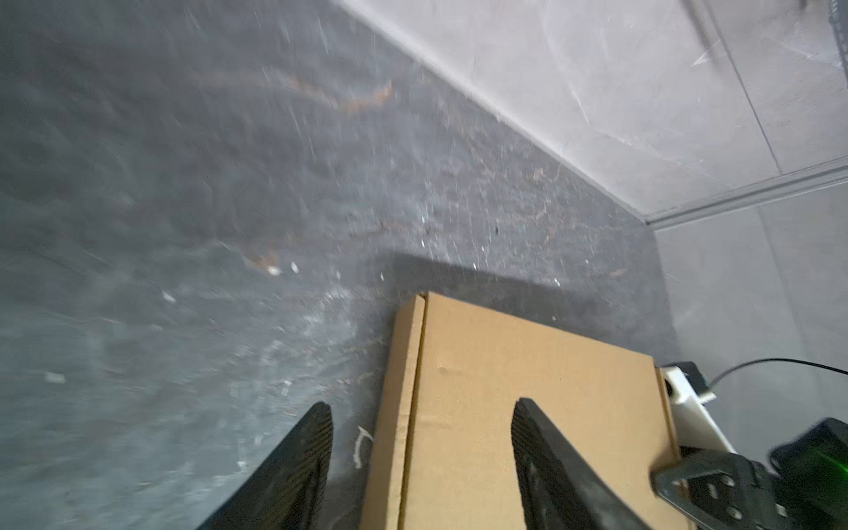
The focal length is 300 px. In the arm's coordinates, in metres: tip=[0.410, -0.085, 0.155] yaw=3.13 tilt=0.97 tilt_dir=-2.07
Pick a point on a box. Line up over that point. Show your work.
Box: pixel (472, 357)
Where the gripper would land: (300, 394)
Gap right in the picture ~ 0.106 m
Gap up in the picture ~ 0.021 m
Picture right, in the arm's axes = (cos(yaw), sin(yaw)) = (cos(3.13), sin(3.13)) = (-1.000, 0.012)
Picture up, in the arm's axes = (-sin(yaw), cos(yaw)) = (-0.012, -1.000)
Move = gap right * picture right + gap up * picture up = 0.106 * (-1.000, 0.012) + 0.021 * (-0.012, -1.000) = (-0.106, -0.020) m
Goal = tip + move = (0.410, -0.085) + (-0.106, -0.020) = (0.304, -0.105) m
Length of the move = sqrt((-0.106)**2 + (-0.020)**2) = 0.108 m
Lined up before the move (within 0.02 m)? 0.108 >= 0.02, so no
